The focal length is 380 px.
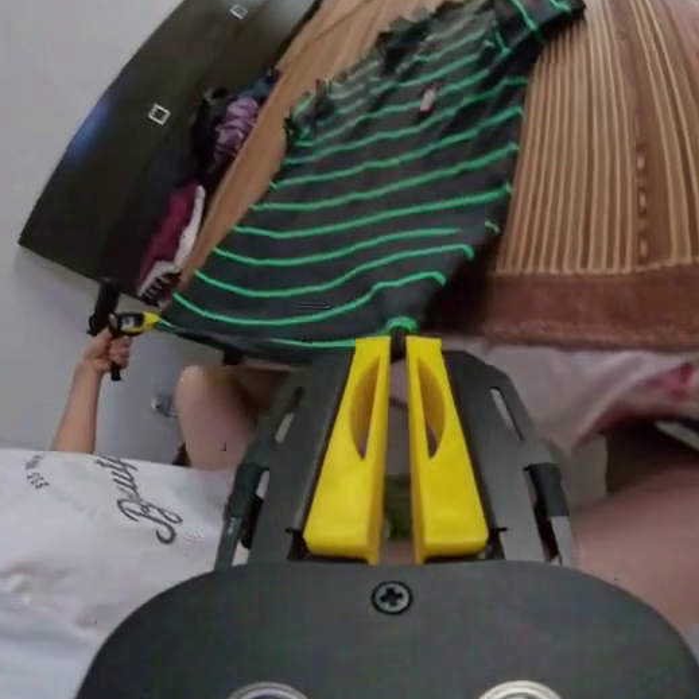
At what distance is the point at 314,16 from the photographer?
59.15 inches

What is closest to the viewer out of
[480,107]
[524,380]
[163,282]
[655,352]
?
[655,352]

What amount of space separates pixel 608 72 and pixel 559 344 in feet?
1.093

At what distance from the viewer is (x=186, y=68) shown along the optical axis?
1413 mm

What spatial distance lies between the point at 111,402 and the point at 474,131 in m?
1.811

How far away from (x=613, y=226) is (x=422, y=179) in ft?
0.887

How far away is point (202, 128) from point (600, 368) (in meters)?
1.539

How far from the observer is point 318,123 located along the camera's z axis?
0.786 m

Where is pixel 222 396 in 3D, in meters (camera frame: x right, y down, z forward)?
(-0.300, 0.116, 0.884)

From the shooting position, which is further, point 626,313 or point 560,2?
point 560,2

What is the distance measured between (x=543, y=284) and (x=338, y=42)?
3.711 ft

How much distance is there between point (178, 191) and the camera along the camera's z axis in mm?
1223

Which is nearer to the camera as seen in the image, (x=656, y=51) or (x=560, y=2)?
(x=656, y=51)

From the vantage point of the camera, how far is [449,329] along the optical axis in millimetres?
374

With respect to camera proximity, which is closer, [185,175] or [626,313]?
[626,313]

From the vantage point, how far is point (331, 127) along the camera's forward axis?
726 mm

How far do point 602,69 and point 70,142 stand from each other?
1.859m

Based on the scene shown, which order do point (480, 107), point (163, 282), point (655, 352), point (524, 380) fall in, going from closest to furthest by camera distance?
point (655, 352)
point (524, 380)
point (480, 107)
point (163, 282)

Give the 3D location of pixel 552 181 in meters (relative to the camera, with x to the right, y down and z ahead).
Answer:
(0.207, -0.167, 0.324)

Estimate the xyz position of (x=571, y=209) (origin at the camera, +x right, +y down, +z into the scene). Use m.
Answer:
(0.209, -0.127, 0.301)

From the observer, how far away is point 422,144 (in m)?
0.493

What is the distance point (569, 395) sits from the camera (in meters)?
0.280

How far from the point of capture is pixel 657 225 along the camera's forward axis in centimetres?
22.8
